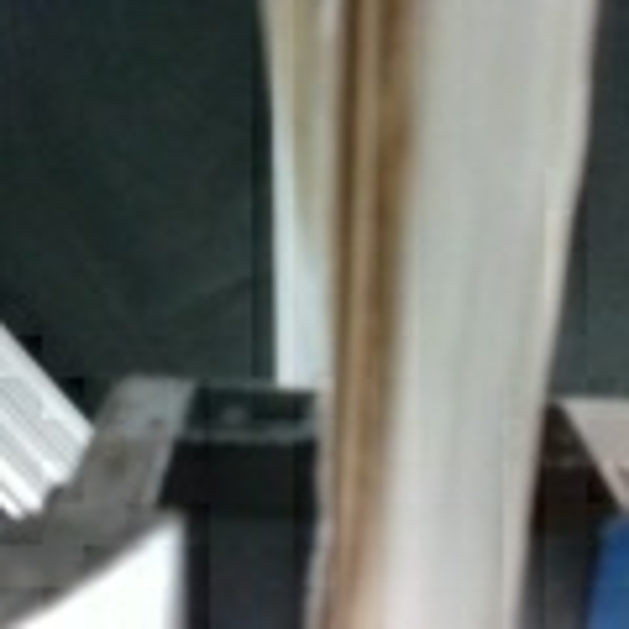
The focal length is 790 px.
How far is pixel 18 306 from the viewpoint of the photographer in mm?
640

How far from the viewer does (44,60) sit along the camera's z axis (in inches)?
20.47

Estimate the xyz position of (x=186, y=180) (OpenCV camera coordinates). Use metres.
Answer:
(-0.101, -0.104, 0.520)

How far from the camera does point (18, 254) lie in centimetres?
61.3

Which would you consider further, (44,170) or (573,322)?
(44,170)

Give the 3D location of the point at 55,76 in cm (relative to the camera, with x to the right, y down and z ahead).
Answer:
(-18.5, -17.1, 52.2)

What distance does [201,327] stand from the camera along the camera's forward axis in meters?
0.578

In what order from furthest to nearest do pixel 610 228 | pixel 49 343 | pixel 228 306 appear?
1. pixel 49 343
2. pixel 228 306
3. pixel 610 228

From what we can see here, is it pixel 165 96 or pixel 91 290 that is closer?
pixel 165 96

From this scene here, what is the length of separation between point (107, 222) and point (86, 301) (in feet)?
0.250

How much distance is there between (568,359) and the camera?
496mm

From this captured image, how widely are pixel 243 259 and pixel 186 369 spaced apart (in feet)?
0.386

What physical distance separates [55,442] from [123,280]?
0.206 metres

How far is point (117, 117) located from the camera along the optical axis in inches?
20.37

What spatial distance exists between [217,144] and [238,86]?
40 millimetres

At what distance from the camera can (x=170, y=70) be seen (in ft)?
1.598

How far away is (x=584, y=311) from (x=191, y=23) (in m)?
0.287

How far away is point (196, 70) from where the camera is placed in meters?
0.480

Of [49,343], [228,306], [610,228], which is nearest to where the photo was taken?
[610,228]

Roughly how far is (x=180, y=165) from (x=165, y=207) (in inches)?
1.37

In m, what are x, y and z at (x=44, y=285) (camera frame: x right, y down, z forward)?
(-0.228, -0.041, 0.618)

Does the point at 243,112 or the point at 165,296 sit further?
the point at 165,296

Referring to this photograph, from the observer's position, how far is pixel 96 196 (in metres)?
0.555
